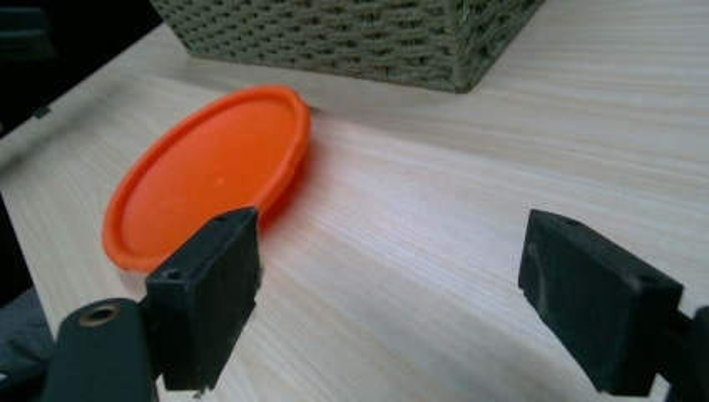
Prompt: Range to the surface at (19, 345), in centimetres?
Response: It's 35.1 cm away.

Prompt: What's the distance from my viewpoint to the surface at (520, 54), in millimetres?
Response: Depth: 222 mm.

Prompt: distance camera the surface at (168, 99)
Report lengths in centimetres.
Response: Roughly 38.4 cm from the viewpoint.

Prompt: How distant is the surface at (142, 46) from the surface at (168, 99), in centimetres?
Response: Roughly 27.8 cm.

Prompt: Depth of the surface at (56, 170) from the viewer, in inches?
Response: I'd say 14.8 in.

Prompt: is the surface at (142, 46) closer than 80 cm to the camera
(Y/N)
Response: Y

